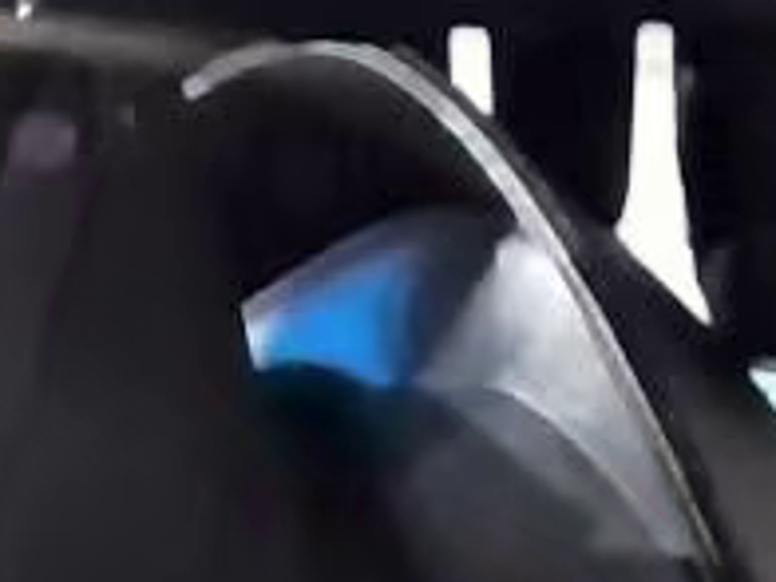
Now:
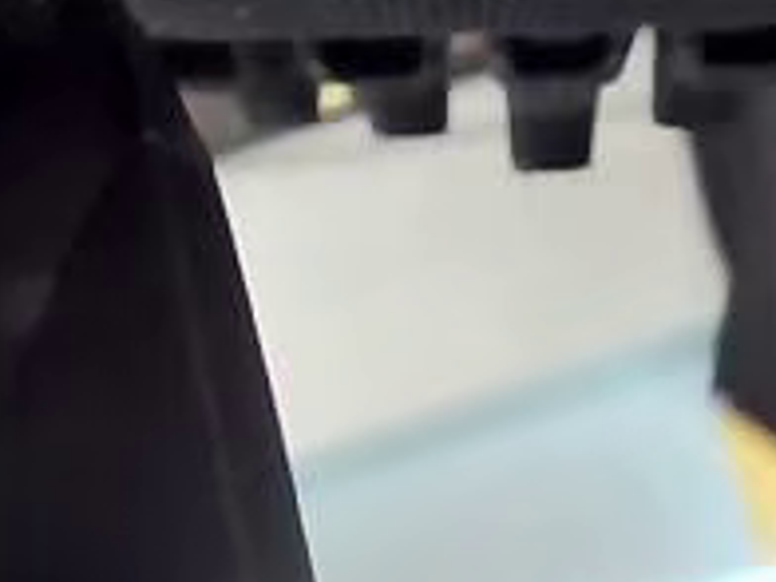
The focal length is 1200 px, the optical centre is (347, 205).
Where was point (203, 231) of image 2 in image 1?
moved
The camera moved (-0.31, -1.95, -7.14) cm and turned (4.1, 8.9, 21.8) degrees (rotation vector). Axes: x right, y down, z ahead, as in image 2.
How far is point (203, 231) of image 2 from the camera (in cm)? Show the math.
Same point in image 1: it moved, so can't triangulate
Depth ~ 6.9 cm
